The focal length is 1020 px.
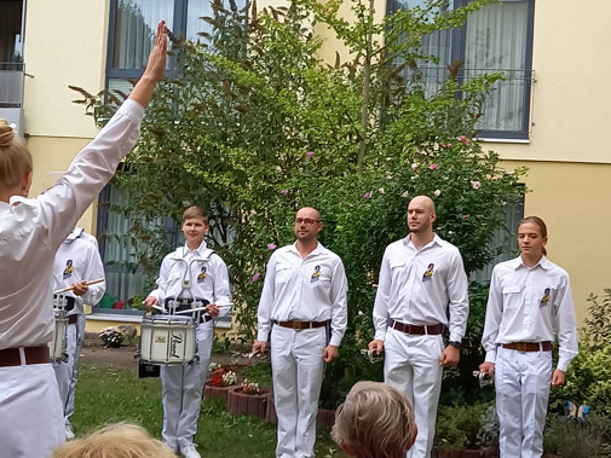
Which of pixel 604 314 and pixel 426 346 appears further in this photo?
pixel 604 314

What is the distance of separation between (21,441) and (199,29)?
14.2 metres

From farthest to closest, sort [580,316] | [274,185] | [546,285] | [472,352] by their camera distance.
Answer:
[580,316] → [274,185] → [472,352] → [546,285]

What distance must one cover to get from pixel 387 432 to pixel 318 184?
743 centimetres

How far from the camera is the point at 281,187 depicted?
11265mm

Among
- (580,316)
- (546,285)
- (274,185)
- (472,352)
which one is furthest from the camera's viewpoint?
(580,316)

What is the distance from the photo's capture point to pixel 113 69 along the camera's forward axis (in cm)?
1787

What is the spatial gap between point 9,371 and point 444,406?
20.5ft

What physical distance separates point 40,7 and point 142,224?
468 centimetres

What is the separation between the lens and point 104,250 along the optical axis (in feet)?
59.7

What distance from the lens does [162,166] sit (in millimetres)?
13388

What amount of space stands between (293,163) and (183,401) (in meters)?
4.30

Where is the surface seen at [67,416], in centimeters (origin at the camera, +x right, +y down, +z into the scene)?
(-223, 176, 967)

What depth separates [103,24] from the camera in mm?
17525

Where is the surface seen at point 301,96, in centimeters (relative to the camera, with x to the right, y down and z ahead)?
(-5, -174, 1335)

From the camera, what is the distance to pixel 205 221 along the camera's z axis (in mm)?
9558

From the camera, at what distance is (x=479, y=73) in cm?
1651

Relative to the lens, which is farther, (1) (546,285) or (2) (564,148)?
(2) (564,148)

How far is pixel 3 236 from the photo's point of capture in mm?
3719

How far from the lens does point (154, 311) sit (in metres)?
9.54

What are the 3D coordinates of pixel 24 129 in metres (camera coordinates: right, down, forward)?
(-4.86, -1.72, 17.78)

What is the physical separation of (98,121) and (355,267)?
17.9ft
